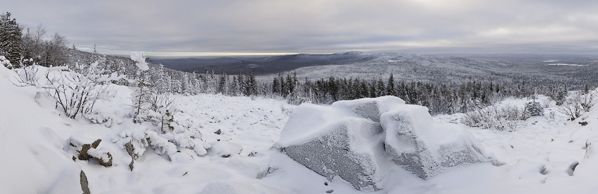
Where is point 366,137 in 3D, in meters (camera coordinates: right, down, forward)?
(1.13, 0.66, 5.04)

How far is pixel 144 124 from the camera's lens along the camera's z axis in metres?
6.95

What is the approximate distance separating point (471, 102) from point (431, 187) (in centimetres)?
5266

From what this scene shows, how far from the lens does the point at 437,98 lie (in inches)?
2236

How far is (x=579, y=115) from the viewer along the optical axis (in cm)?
964

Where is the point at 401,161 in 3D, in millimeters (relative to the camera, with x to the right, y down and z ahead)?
(1566, 967, 4618)

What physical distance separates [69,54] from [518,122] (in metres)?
59.6

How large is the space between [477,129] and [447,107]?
4471 centimetres

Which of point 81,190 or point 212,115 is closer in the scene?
point 81,190

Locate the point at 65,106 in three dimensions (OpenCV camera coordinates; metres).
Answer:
(-4.21, 0.17, 6.64)

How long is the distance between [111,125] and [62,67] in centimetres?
188

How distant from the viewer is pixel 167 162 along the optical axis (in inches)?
221

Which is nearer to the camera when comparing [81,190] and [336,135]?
[81,190]

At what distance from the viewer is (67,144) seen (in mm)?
5053

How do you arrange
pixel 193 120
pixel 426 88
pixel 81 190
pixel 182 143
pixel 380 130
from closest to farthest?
pixel 81 190
pixel 380 130
pixel 182 143
pixel 193 120
pixel 426 88

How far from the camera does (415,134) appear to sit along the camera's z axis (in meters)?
4.66

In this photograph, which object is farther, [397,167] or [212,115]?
[212,115]

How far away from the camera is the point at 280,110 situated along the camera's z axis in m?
17.5

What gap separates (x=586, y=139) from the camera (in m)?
6.15

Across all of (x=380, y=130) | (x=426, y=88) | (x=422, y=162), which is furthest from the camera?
(x=426, y=88)

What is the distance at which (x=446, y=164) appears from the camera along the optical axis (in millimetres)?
4565

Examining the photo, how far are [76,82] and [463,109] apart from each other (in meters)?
46.2

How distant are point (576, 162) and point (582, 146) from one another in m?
2.01
